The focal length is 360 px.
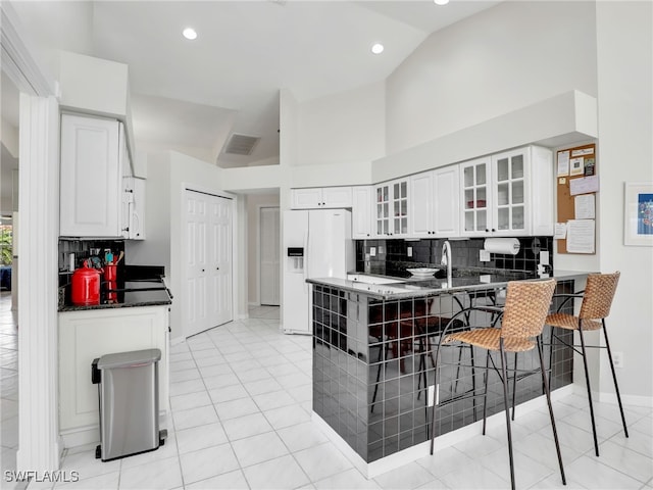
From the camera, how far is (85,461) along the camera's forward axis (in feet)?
7.04

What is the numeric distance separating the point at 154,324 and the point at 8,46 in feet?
5.58

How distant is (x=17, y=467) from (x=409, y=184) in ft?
13.9

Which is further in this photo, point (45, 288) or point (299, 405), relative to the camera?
point (299, 405)

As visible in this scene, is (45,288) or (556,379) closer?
(45,288)

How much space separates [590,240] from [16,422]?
15.3 feet

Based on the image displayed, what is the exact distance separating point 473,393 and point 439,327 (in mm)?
591

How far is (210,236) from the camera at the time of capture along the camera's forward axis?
17.9 ft

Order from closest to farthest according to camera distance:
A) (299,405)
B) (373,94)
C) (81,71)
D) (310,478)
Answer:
(310,478), (81,71), (299,405), (373,94)

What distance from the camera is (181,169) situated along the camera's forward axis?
16.0 ft

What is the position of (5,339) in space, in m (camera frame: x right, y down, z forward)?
(-4.09, 1.20, 4.56)

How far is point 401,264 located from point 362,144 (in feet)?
6.43

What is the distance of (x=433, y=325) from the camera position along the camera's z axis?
7.48 ft

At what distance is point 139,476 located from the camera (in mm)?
2012

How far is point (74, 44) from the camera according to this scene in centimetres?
295

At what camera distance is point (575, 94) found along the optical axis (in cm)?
278

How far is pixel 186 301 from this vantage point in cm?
493

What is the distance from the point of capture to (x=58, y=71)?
7.69 feet

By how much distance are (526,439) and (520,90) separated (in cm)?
315

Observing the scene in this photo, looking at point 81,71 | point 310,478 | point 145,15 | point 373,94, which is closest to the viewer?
point 310,478

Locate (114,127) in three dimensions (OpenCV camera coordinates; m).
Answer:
(-1.53, -0.85, 2.59)

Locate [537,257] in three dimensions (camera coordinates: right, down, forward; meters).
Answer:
(1.98, 0.12, 3.37)

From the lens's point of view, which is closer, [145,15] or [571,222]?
[571,222]
